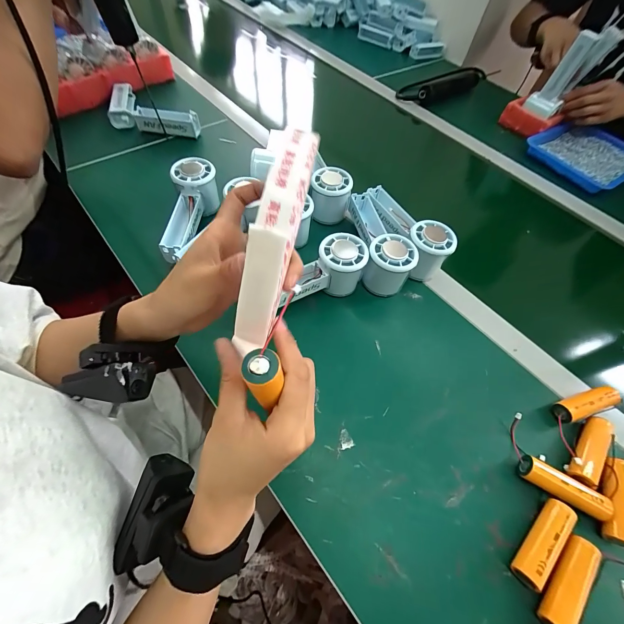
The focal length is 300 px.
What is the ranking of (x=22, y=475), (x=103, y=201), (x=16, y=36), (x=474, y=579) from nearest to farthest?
(x=22, y=475) → (x=474, y=579) → (x=16, y=36) → (x=103, y=201)

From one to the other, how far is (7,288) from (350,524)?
369mm

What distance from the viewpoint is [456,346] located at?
35.5 cm

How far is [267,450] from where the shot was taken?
171 millimetres

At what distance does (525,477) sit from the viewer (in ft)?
0.905

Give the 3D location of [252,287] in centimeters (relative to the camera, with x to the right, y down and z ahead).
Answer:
(-3.3, -1.4, 16.3)

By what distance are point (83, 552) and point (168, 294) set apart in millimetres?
163

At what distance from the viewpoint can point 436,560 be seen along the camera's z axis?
250 mm

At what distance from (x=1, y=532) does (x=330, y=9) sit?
1.156 m

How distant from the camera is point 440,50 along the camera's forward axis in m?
0.806

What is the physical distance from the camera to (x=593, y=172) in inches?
22.51

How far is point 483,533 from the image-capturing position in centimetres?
26.3

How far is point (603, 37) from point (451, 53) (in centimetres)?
34.6

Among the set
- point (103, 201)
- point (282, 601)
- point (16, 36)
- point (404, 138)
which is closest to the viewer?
point (16, 36)

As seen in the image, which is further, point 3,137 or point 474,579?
point 3,137

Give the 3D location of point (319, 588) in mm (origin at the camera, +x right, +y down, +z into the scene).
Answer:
(16, 598, 645)

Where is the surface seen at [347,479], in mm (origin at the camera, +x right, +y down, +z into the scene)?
(33, 155, 276)

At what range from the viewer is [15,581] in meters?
0.150

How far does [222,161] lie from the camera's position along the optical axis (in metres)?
0.560

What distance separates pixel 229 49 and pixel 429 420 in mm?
2385

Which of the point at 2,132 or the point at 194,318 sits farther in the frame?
the point at 2,132

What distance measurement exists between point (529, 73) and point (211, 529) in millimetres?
1119

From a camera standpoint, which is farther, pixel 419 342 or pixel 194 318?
pixel 419 342
